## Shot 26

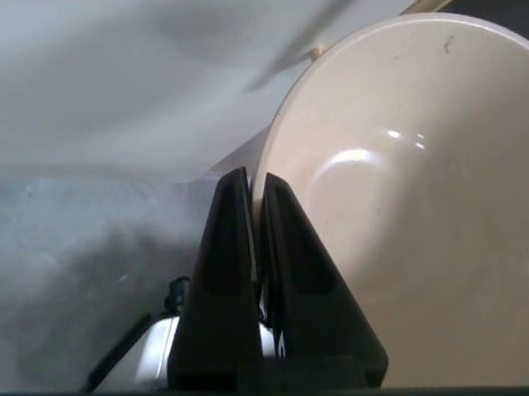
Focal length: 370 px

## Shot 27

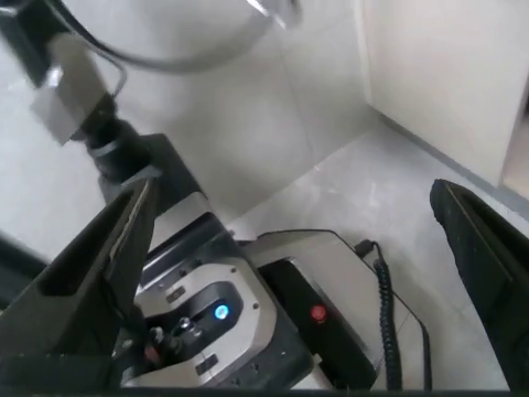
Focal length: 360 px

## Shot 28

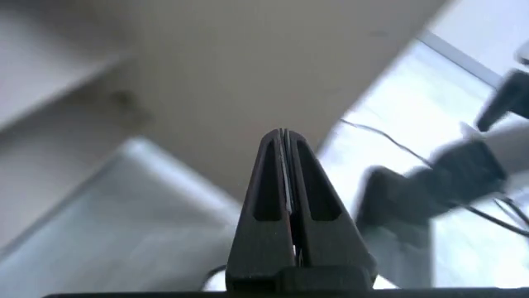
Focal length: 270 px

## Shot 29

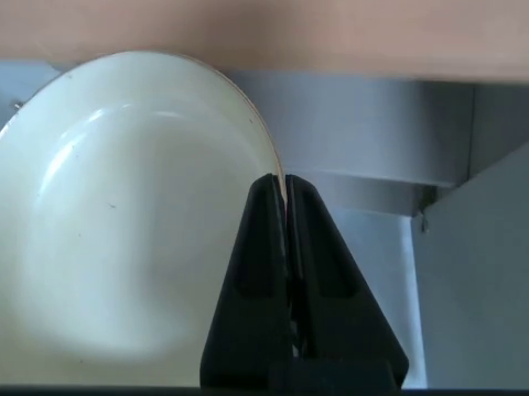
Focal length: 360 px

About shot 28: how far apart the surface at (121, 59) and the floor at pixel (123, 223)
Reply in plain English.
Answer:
Around 44.0 cm, point to point.
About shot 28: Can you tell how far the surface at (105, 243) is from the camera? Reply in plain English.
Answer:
Depth: 68.0 cm.
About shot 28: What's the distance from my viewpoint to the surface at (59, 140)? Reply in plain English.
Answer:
Roughly 61.9 cm from the viewpoint.
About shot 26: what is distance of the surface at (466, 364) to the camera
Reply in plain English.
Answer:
Roughly 15.5 cm from the viewpoint.
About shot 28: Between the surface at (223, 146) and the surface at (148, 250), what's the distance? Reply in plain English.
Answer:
36.7 cm
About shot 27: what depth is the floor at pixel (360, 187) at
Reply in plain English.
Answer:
It's 99.4 cm away.
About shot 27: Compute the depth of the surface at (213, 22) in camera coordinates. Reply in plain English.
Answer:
That's 72.2 cm.
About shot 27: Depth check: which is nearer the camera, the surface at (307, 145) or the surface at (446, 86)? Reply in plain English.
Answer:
It's the surface at (446, 86).
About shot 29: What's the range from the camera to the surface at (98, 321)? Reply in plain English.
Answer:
I'd say 15.9 cm.
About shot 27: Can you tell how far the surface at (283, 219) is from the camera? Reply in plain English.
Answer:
That's 105.1 cm.
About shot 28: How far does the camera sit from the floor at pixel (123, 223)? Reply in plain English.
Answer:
Around 72.0 cm.
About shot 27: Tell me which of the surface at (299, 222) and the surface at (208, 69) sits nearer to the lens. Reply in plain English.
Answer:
Going with the surface at (208, 69).
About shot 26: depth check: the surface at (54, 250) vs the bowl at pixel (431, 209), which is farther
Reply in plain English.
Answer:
The farther one is the surface at (54, 250).
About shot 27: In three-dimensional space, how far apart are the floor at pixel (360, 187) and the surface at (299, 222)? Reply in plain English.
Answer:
Somewhere around 19.6 cm.
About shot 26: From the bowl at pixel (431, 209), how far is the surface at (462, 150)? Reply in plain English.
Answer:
roughly 2.8 cm
